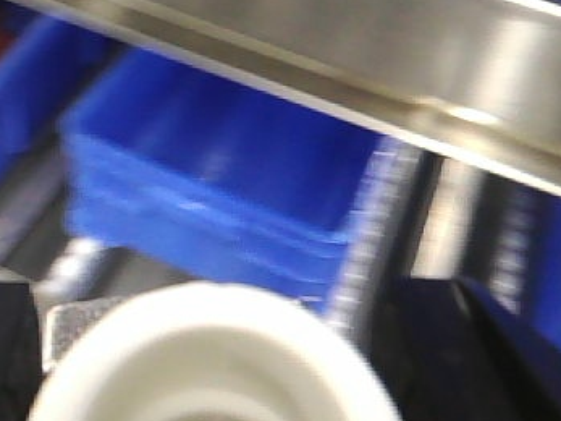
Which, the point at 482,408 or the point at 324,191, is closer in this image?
the point at 482,408

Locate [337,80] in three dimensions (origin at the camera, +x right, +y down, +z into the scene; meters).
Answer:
(0.029, -0.067, 0.414)

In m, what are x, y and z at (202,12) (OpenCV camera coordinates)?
(-0.041, -0.105, 0.416)

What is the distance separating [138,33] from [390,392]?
35.3 centimetres

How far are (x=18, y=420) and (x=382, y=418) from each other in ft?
0.136

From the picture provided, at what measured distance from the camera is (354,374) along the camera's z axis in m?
0.101

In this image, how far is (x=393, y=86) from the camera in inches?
15.93

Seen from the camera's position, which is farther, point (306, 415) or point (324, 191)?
point (324, 191)

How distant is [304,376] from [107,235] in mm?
809

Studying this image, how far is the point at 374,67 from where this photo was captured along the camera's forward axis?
401mm

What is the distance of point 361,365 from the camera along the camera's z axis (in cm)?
10.3

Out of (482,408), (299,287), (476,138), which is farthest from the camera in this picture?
(299,287)

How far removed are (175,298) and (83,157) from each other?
721 mm

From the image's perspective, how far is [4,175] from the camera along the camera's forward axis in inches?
38.22

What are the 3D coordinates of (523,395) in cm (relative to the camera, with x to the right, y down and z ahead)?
(2.6, 2.0, 9.3)

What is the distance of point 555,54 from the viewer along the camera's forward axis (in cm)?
36.1

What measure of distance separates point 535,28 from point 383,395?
0.289m

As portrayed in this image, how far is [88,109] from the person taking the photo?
0.810m

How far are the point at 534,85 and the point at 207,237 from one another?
0.500 meters

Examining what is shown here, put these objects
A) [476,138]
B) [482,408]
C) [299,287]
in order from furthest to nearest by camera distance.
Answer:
[299,287] → [476,138] → [482,408]

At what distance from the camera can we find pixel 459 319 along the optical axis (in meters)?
0.108

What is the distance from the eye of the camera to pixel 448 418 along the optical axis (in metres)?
0.091

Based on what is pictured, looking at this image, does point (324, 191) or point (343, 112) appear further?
point (324, 191)
